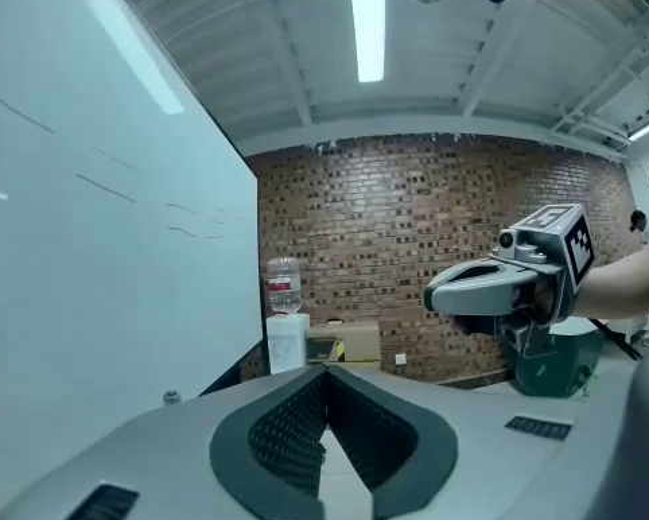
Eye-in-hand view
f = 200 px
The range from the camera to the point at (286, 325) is 1.38m.
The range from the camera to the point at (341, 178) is 1.80m.
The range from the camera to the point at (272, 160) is 1.93m.
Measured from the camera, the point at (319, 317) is 1.74m away.
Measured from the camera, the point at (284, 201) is 1.87m away.
